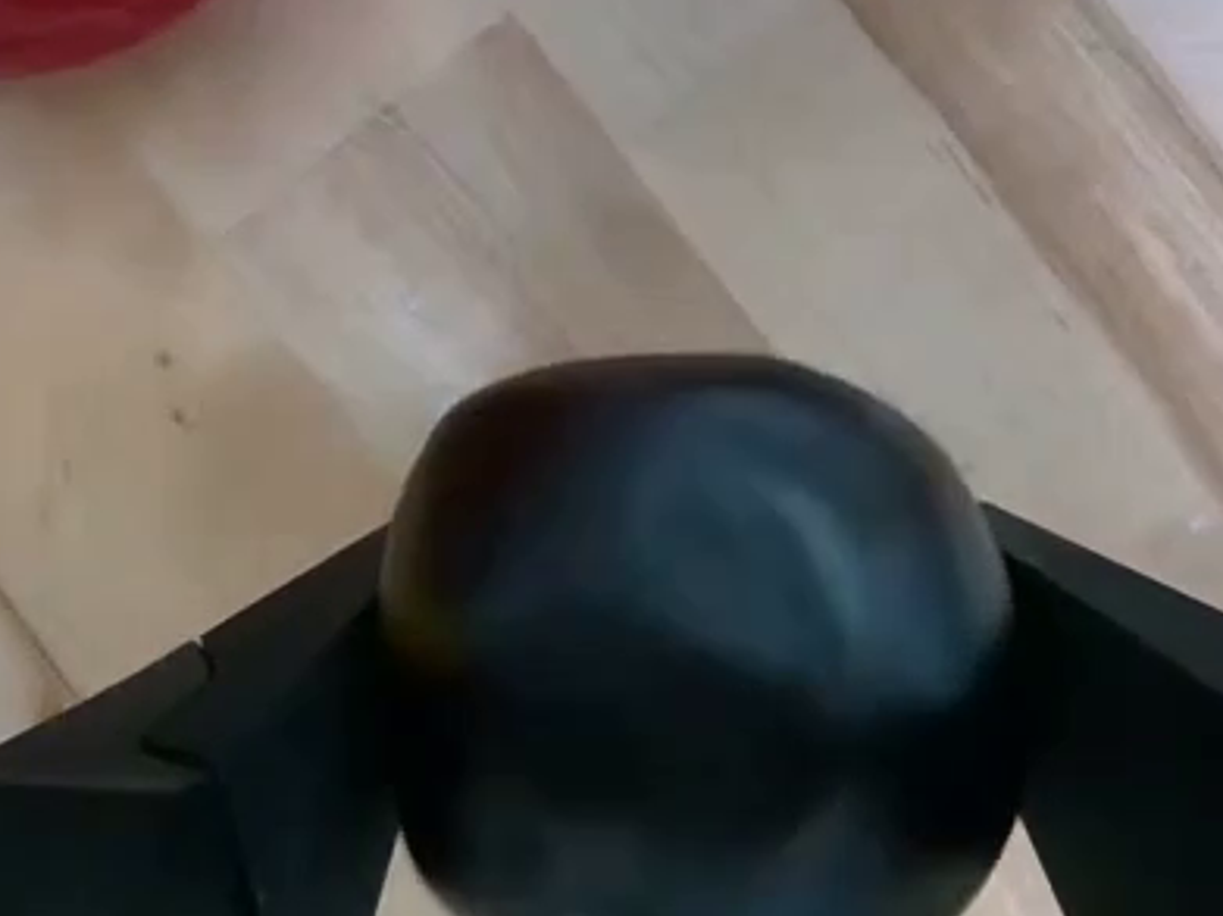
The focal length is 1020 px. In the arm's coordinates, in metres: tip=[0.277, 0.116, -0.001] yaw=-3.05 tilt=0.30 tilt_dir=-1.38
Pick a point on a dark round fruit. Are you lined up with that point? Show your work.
Dark round fruit: at (702, 639)
Where the gripper would land: (718, 562)
Offset right in the picture ≈ -0.004 m
Offset up in the picture ≈ 0.003 m
Picture right, in the arm's axes = (cos(yaw), sin(yaw)) = (cos(-3.05), sin(-3.05)) = (-0.996, -0.091)
Picture up, in the arm's axes = (-sin(yaw), cos(yaw)) = (0.091, -0.996)
Move = offset right × picture right + offset up × picture up = -0.004 × (-0.996, -0.091) + 0.003 × (0.091, -0.996) = (0.004, -0.003) m
Goal = tip + move = (0.277, 0.116) + (0.004, -0.003) = (0.281, 0.113) m
Distance to move = √(0.004² + (-0.003)²) = 0.005 m
Lined up (within 0.02 m)? 0.005 < 0.02, so yes
